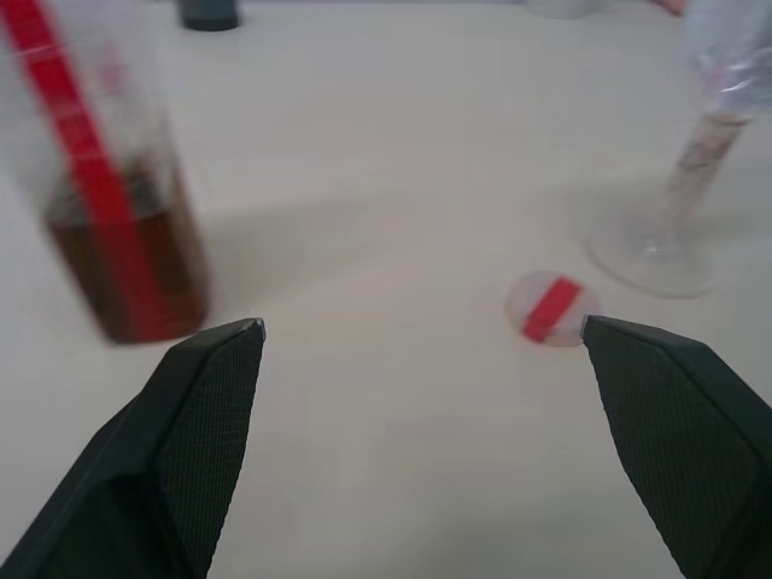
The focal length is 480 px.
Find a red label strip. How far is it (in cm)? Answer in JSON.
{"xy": [30, 30], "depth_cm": 12.8}
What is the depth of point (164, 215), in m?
0.174
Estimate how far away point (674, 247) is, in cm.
26.4
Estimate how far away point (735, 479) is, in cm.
6.0
